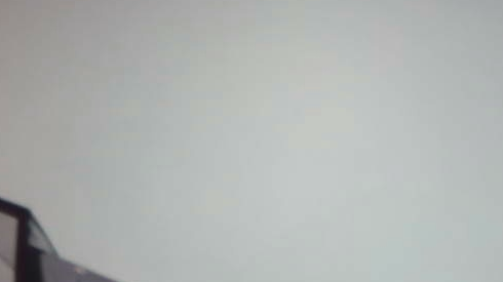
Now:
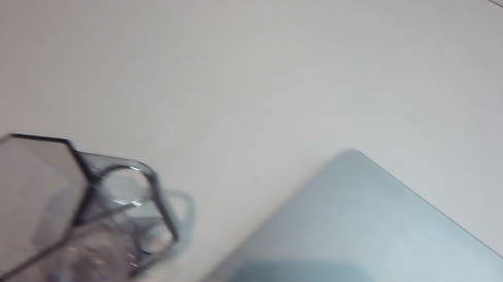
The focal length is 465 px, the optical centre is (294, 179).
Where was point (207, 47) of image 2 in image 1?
[323, 93]
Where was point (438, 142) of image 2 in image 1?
out of view
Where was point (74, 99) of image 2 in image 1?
[115, 154]
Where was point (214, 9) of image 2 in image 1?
[334, 48]
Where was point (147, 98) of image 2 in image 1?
[223, 158]
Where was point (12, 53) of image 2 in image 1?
[53, 94]
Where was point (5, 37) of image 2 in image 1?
[51, 76]
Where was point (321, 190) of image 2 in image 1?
out of view
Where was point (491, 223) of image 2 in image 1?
out of view
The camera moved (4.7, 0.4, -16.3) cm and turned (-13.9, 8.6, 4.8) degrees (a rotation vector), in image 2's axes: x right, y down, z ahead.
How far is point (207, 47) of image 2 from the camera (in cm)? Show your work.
In image 1: (323, 93)
Lens distortion: small
Corrected for the turn = (323, 93) rotated by (13.9, -8.6, -4.8) degrees = (239, -32)
Parallax in y = -32 - 47 = -79 px
Pixels from centre = -32 - 179 = -211 px
Depth = (focal length * move down - pixels from centre * move ahead) / parallax = (465 * 0.4 - (-211) * (-16.3)) / (-79) = (186 - 3439.3) / (-79) = -3253.3 / (-79) = 41.2 cm
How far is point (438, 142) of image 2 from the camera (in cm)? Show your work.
In image 1: out of view, so can't triangulate
Estimated depth: about 34.7 cm
